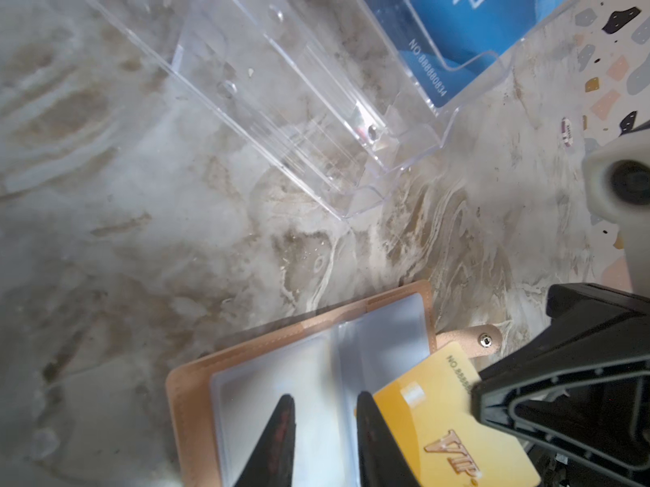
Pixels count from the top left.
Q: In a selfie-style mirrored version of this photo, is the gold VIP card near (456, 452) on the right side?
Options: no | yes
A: no
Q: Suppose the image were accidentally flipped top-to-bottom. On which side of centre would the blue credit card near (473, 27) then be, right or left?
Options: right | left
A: right
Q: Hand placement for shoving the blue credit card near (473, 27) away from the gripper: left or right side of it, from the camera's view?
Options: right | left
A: left
